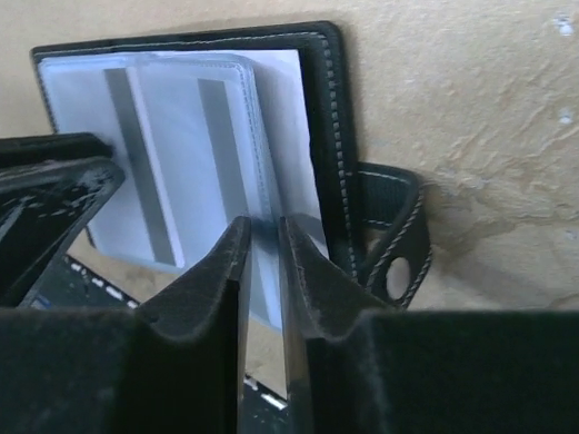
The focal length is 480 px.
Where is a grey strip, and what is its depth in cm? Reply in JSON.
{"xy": [117, 80], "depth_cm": 17.8}
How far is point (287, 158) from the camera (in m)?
0.146
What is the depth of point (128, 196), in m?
0.202
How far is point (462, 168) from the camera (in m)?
0.123
